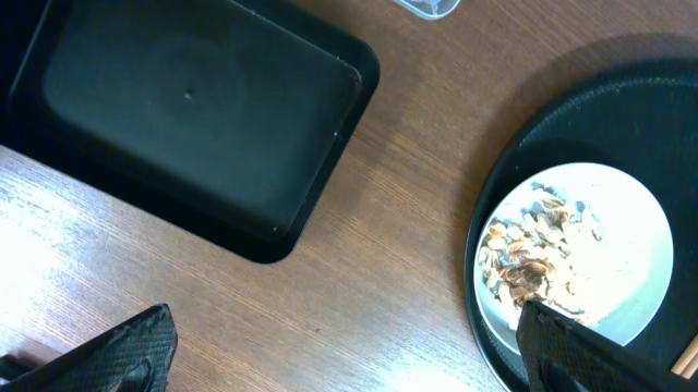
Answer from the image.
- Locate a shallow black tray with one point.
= (187, 109)
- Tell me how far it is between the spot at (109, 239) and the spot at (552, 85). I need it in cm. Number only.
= 41.9
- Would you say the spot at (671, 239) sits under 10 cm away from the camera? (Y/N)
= N.
